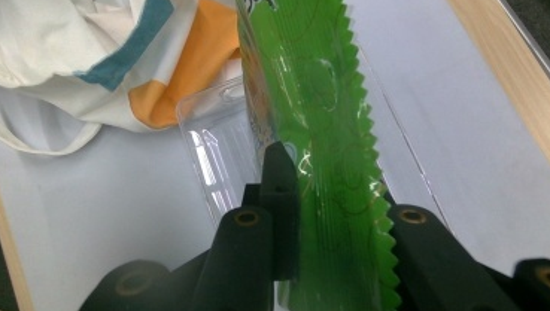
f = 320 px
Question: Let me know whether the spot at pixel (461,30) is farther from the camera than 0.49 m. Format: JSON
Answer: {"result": false}

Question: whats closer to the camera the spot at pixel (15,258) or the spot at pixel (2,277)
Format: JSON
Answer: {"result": "spot at pixel (15,258)"}

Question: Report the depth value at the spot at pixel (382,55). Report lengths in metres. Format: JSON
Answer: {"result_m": 0.332}

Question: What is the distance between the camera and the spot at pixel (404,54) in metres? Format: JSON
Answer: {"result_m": 0.331}

